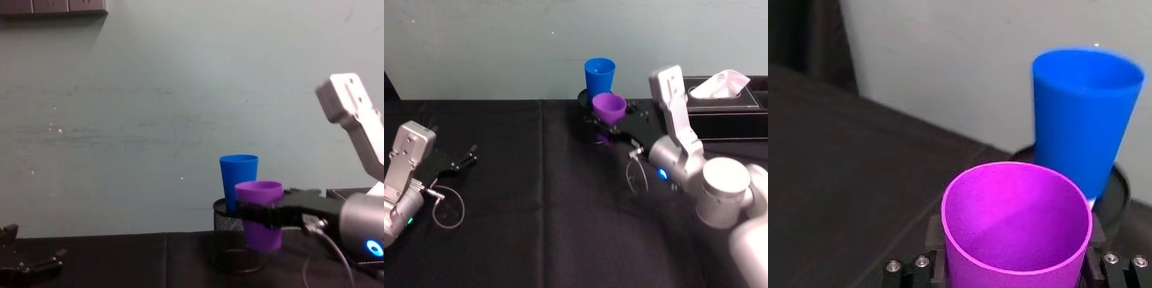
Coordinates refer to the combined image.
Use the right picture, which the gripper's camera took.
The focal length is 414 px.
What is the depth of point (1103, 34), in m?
0.619
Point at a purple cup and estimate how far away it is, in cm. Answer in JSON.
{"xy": [1014, 240], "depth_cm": 16.7}
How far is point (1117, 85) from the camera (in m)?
0.256
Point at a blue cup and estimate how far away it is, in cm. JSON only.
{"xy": [1084, 116], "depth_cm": 21.5}
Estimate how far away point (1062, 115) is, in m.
0.220
